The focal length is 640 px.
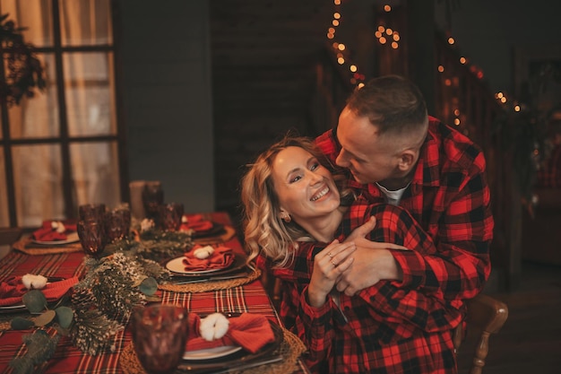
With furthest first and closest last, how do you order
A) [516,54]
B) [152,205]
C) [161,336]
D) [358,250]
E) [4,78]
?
[516,54], [4,78], [152,205], [358,250], [161,336]

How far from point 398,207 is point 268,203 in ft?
1.23

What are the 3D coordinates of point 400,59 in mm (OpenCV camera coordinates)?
(1213, -1291, 6461)

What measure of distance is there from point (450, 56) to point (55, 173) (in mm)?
3305

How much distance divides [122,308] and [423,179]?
0.83 m

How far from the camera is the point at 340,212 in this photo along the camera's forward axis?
73.0 inches

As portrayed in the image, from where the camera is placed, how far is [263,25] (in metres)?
7.02

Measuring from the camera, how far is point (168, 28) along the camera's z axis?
487 centimetres

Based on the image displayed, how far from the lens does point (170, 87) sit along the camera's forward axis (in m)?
4.93

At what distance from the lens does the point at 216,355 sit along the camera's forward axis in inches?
48.1

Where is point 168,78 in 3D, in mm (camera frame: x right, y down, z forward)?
(-868, -836, 4914)

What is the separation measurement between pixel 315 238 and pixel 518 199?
10.3 ft

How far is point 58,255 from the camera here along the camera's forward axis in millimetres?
2422

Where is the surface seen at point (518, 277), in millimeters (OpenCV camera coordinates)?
(1732, 659, 4637)

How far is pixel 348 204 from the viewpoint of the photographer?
6.13 ft

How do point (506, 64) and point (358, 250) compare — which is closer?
point (358, 250)

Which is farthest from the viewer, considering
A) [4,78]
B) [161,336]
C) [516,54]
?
[516,54]

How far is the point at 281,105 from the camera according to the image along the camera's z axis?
7.97 m

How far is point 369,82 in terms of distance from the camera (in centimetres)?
157

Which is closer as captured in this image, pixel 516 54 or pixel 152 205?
pixel 152 205

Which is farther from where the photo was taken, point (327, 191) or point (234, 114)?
point (234, 114)

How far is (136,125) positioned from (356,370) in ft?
12.2

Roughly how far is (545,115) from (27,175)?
3800mm
